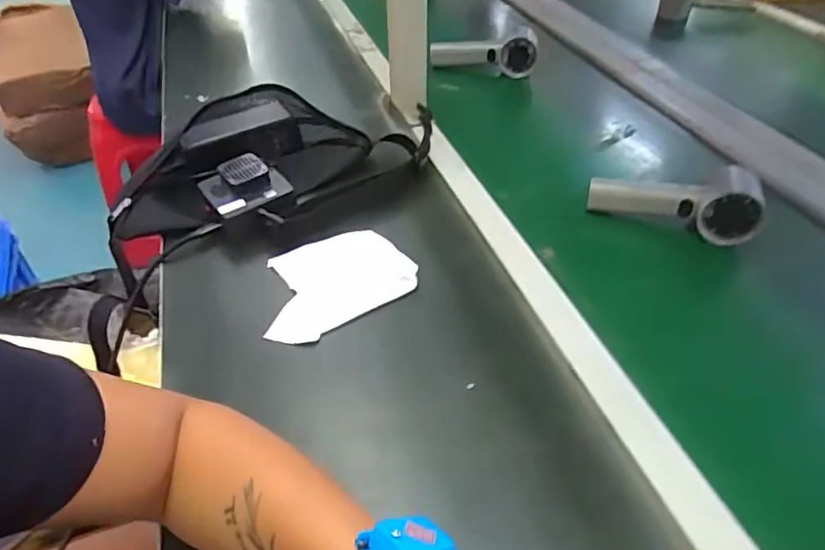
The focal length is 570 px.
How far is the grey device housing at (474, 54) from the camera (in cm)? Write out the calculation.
Edge pixels: (429, 56), (537, 56)
True size ≈ 16.3 cm
Size in pixels = 537 - 429 = 108 px
Distance from the camera = focal length × true size / size in pixels = 570 × 16.3 / 108 = 86.0 cm
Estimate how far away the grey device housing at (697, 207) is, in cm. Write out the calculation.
Edge pixels: (586, 209), (763, 191)
True size ≈ 17.4 cm
Size in pixels = √((763 - 586)² + (209 - 191)²) = 178 px
Distance from the camera = focal length × true size / size in pixels = 570 × 17.4 / 178 = 55.7 cm
